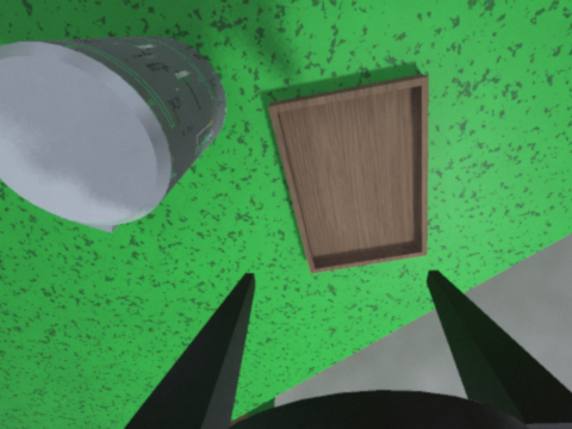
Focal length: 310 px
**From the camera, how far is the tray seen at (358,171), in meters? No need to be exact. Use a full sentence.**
The distance from the camera to the tray seen at (358,171) is 0.24 m.

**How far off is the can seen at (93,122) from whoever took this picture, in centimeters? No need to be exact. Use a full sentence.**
In this image, the depth of the can seen at (93,122) is roughly 12 cm.

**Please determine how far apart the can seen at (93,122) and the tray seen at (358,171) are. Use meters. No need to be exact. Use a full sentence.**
The straight-line distance between the can seen at (93,122) and the tray seen at (358,171) is 0.17 m.

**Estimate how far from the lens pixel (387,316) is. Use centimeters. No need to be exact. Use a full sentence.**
Pixel (387,316) sits 33 cm from the camera.

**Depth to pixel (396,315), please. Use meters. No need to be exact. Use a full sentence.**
Seen from the camera, pixel (396,315) lies at a depth of 0.32 m.

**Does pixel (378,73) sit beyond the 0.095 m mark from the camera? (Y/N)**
Y

